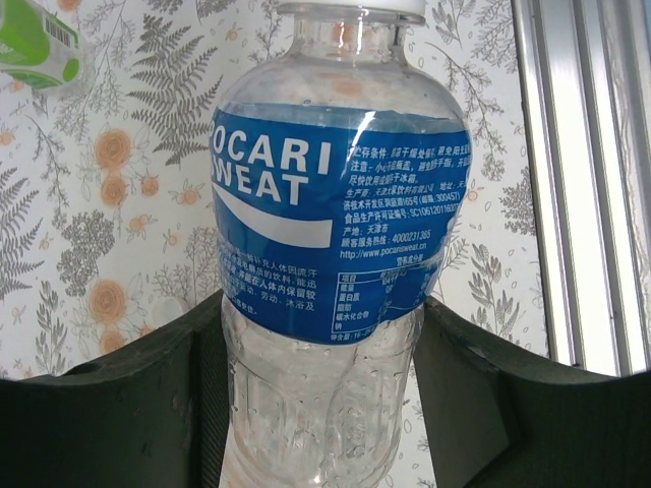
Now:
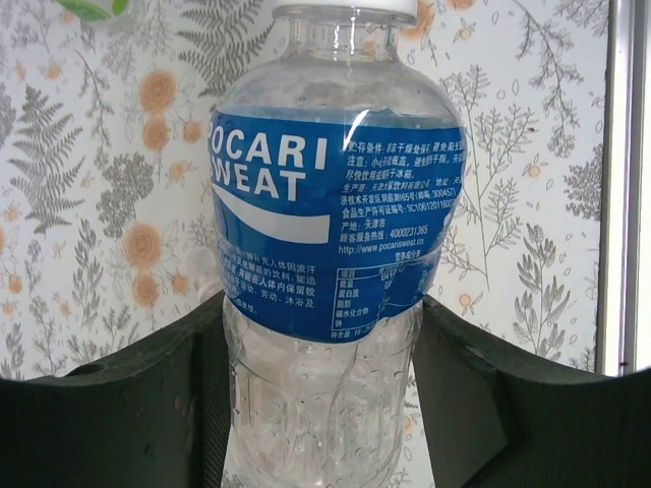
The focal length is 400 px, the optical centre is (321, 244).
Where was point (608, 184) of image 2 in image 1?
[538, 201]
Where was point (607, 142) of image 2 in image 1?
[532, 164]
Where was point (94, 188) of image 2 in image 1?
[53, 249]
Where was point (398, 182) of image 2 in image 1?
moved
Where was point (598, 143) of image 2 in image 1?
[524, 166]
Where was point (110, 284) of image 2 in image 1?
[75, 344]
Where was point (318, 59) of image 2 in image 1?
moved
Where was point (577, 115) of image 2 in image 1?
[503, 142]
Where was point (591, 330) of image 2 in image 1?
[542, 337]
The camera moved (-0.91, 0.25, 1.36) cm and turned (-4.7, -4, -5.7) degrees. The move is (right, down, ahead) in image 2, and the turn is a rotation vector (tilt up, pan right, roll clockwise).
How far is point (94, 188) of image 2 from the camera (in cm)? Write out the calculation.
In image 1: (53, 249)
Lens distortion: small
Without the rotation = (53, 249) rotated by (4.7, 4, 5.7) degrees = (93, 192)
Parallax in y = 192 - 188 = 4 px, too small to triangulate
Depth by eye ≈ 39.2 cm
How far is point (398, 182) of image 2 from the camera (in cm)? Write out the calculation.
In image 1: it moved, so can't triangulate
Depth by eye ≈ 7.6 cm
